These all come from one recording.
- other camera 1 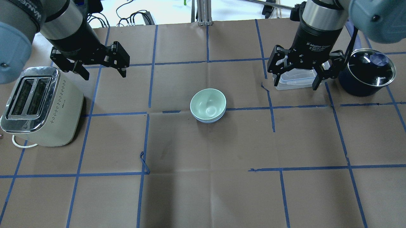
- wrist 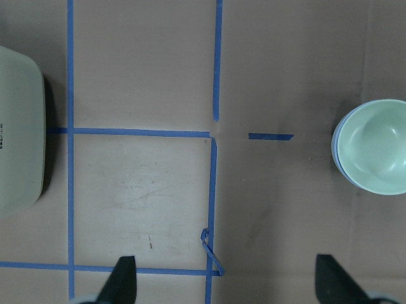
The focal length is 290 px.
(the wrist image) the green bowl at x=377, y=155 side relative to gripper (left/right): right
